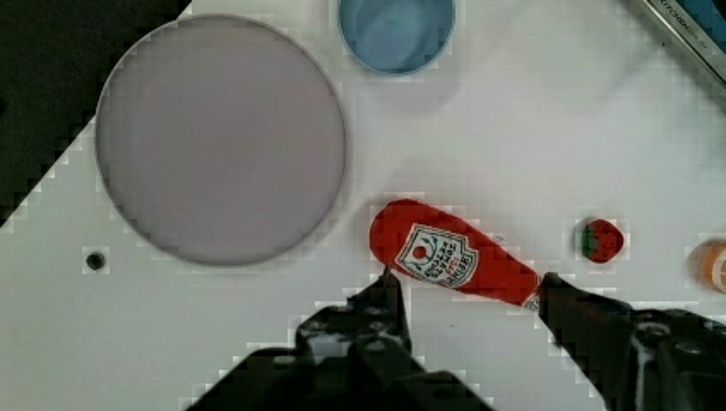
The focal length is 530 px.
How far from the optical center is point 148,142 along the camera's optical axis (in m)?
0.518

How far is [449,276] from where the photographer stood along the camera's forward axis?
0.509m

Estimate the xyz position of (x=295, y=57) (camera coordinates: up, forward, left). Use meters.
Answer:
(0.141, 0.524, 0.075)

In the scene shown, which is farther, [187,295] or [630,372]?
[187,295]

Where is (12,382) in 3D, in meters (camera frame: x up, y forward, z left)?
(-0.184, 0.530, 0.360)

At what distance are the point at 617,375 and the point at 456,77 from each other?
0.460 m

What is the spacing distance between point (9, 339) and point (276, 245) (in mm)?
285

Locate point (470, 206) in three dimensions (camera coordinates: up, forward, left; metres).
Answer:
(-0.007, 0.551, -0.104)

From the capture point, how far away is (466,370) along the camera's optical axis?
54.7 centimetres

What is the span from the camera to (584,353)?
0.153 metres

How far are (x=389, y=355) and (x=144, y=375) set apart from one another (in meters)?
0.506

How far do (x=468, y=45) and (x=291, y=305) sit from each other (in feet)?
1.079

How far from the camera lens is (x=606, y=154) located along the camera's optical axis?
0.556 m

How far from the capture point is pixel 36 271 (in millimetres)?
538

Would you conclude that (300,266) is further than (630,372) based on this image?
Yes

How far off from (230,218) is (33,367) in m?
0.248

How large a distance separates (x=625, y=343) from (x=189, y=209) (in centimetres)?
47.1

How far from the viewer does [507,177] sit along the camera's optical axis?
0.553 m

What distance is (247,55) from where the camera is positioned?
517 millimetres

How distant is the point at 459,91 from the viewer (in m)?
0.557
